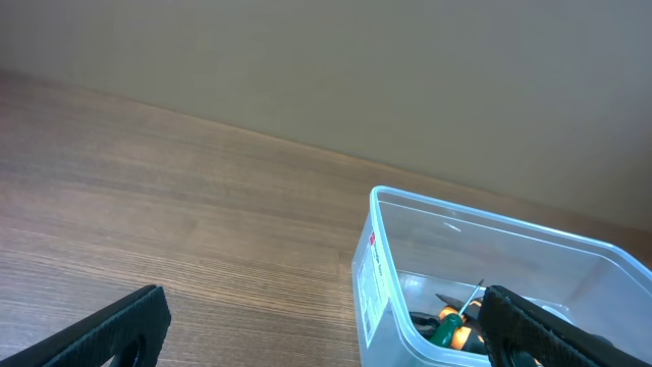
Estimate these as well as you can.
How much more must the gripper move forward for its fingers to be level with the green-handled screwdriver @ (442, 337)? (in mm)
131

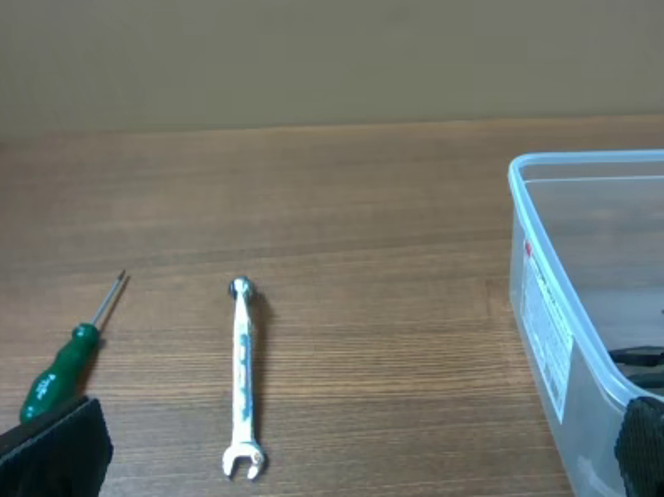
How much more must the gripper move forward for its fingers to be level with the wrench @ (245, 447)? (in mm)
124

